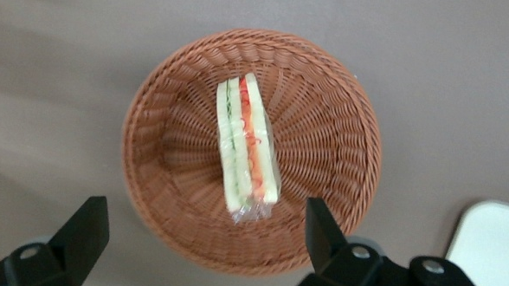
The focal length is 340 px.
Left or right of the gripper: the sandwich @ (248, 147)? From the hand's current position, the sandwich @ (248, 147) is to the right.
Left or right: which way must the jaws travel to line up with the basket @ (326, 141)? To center on the basket @ (326, 141), the arm must translate right.
How far ahead along the tool axis is the basket @ (326, 141) from the TCP? The axial distance from the jaws to the basket @ (326, 141) is 9.6 in.
How far is the sandwich @ (248, 147) from where the picture was taken? From where the picture was taken, the sandwich @ (248, 147) is about 12.9 in away.
